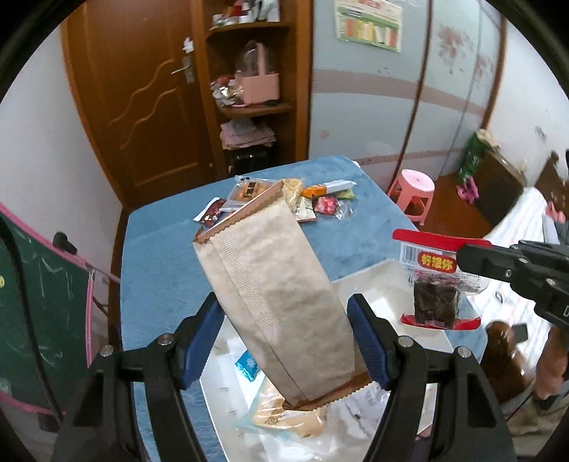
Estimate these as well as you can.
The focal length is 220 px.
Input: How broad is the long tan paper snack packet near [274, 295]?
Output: 2.1 inches
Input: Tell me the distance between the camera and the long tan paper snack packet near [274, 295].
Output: 3.8 inches
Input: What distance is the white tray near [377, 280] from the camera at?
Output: 13.0 inches
